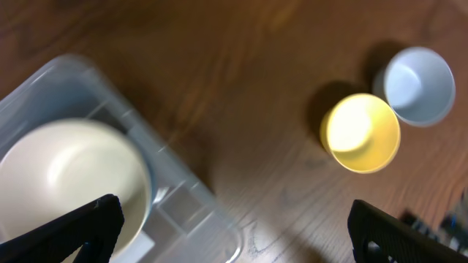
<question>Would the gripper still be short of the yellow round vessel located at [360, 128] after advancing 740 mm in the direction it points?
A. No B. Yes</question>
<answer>A.</answer>
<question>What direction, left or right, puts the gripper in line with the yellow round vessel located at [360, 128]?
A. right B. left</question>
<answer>A.</answer>
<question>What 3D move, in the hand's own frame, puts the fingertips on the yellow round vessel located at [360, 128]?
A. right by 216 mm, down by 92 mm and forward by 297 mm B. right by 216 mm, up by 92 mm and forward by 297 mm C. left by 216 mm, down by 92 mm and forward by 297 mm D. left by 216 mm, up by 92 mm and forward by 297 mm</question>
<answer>A.</answer>
